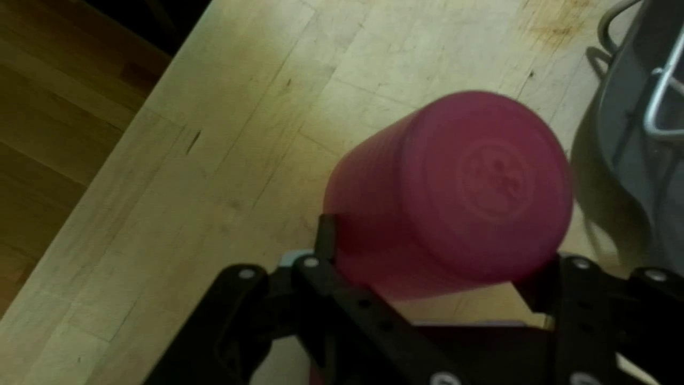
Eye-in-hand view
Query: Would point (206, 101) be more than 0.15 metres from the camera in this shot?
1) Yes 2) No
Result: 1
Query: How far is point (509, 17) from me, looking through this camera?
1) 0.217 metres 2) 0.557 metres 3) 0.347 metres 4) 0.892 metres
Result: 1
Query: How far off is point (64, 290) from whoever took this picture?
1) 0.086 metres 2) 0.174 metres
Result: 2
Query: Along the viewing direction, how far away is the cup @ (491, 177)?
1) 0.120 metres 2) 0.206 metres
Result: 1
